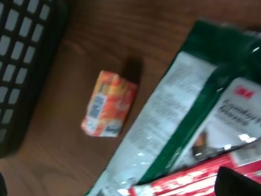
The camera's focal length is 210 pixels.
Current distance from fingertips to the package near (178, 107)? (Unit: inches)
About 6.0 inches from the package near (178, 107).
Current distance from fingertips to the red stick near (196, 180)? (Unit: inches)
About 5.0 inches from the red stick near (196, 180).
